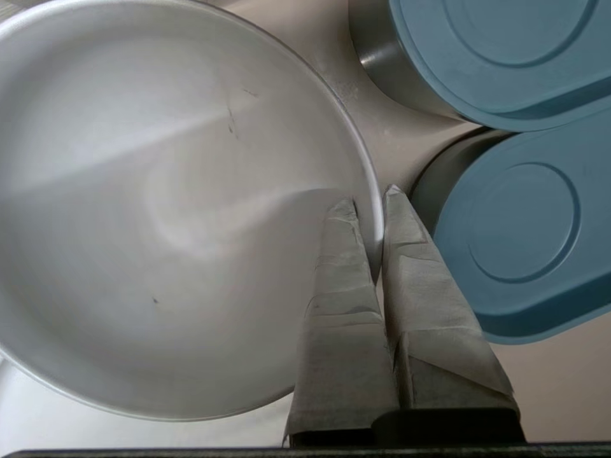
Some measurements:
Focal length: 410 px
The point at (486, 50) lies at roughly 0.156m from the camera.
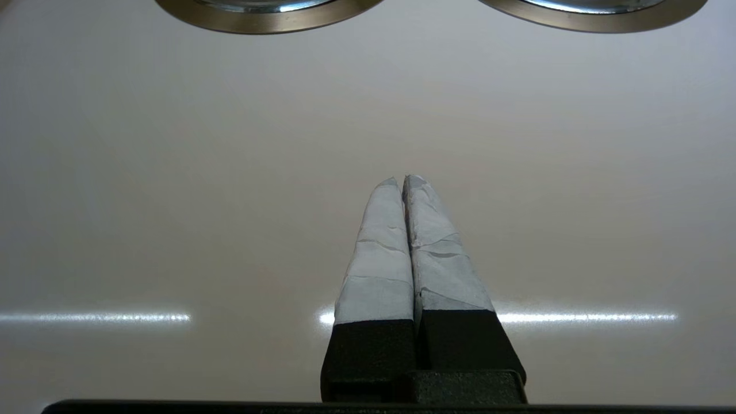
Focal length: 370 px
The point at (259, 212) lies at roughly 0.189m from the camera.
